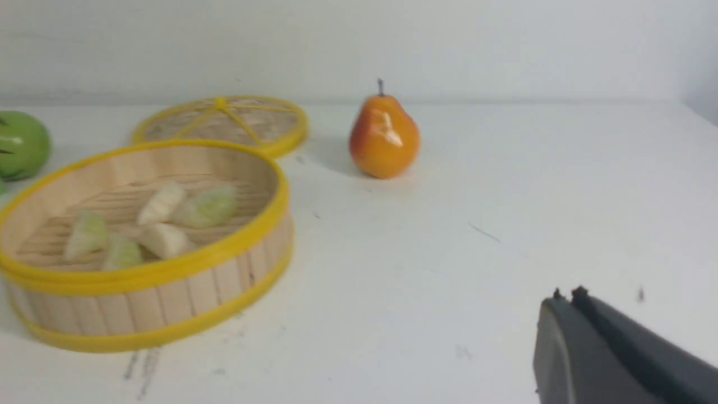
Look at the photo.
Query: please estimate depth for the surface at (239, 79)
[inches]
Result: The camera is 31.1 in from the surface at (239, 79).
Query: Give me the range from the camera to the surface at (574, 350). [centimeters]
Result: The depth is 8.9 cm.
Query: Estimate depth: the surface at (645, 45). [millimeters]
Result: The camera is 731 mm from the surface at (645, 45).
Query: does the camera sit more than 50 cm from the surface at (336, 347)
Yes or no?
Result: no
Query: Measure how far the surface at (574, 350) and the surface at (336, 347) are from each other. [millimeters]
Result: That's roughly 278 mm.
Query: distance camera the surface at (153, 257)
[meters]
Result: About 0.401 m.
